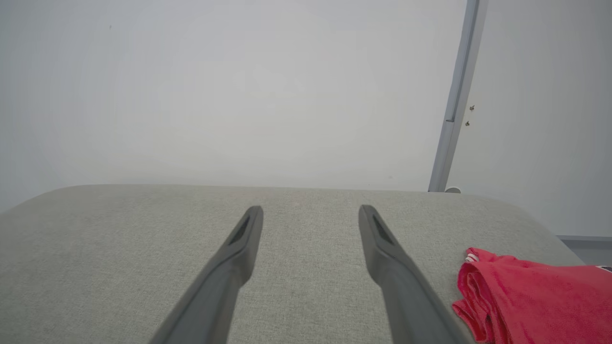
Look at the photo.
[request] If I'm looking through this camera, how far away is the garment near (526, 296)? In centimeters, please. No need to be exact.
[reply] 19
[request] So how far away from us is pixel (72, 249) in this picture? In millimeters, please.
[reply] 330
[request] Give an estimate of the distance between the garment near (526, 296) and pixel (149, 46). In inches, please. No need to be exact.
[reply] 28
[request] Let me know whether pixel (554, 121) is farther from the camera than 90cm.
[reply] No
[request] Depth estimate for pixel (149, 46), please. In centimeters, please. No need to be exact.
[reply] 50
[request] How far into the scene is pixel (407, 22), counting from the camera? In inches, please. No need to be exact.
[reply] 18
